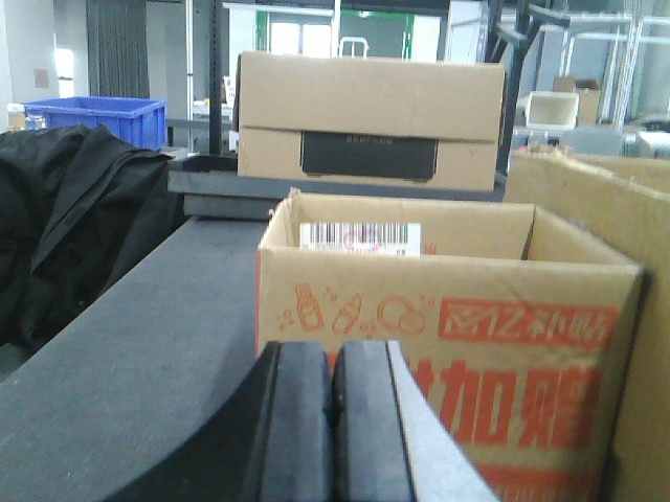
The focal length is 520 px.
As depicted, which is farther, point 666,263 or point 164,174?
point 164,174

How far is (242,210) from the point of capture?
90.9cm

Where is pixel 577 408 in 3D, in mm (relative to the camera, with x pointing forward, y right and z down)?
(267, 131, 93)

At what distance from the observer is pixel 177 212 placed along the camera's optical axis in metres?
1.011

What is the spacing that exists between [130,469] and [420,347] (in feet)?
0.651

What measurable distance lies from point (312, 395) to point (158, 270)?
62.8 cm

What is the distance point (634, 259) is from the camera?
0.263m

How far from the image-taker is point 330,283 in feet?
0.842

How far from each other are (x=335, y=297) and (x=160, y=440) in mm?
181

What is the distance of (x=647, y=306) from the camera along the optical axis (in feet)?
0.820

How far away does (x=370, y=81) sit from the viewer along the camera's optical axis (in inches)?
34.19

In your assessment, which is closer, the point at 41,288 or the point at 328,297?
the point at 328,297

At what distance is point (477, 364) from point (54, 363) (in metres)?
0.357

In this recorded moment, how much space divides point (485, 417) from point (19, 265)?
0.942m

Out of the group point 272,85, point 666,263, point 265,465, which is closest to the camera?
point 265,465

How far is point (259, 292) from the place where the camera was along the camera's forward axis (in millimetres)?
261

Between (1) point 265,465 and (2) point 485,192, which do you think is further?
(2) point 485,192

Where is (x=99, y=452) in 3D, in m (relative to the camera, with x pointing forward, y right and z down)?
(0.332, -0.142, 0.144)

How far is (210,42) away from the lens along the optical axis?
57.67 inches

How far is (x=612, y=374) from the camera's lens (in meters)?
0.262

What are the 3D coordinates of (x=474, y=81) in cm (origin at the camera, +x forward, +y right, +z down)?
(87.9, 25.8, -24.9)

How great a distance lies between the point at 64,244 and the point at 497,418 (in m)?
0.904

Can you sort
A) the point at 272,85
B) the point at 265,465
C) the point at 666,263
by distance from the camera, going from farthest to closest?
the point at 272,85, the point at 666,263, the point at 265,465
